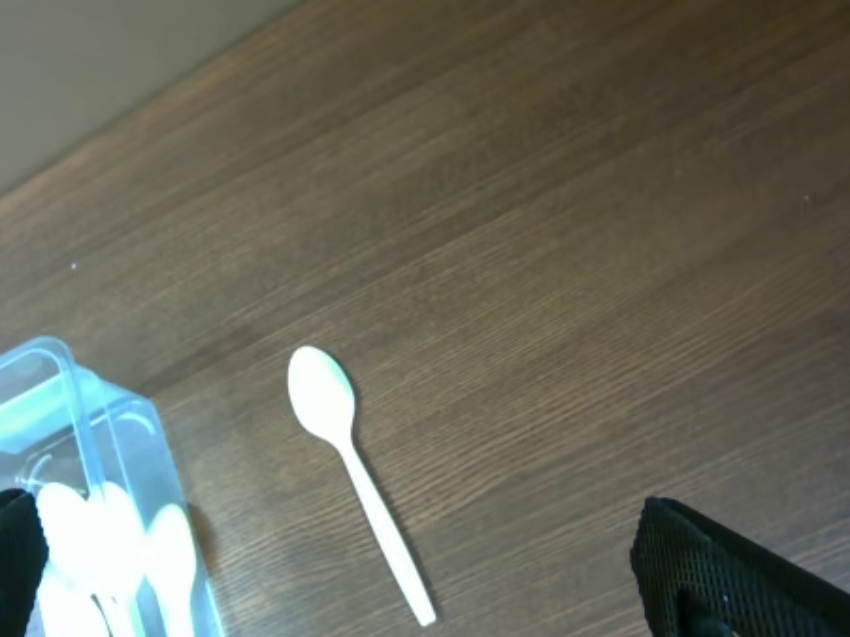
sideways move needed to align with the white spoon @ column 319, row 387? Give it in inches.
Left: 0.5 in

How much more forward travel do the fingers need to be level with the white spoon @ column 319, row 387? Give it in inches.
9.6 in

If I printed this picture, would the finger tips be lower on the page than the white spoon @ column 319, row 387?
Yes

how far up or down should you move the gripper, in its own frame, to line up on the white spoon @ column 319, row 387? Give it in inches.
Down: 5.2 in

